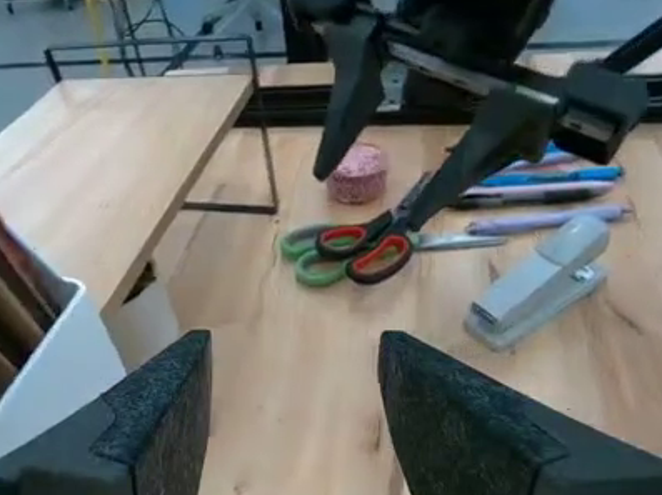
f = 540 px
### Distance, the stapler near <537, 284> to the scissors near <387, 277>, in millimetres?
111 millimetres

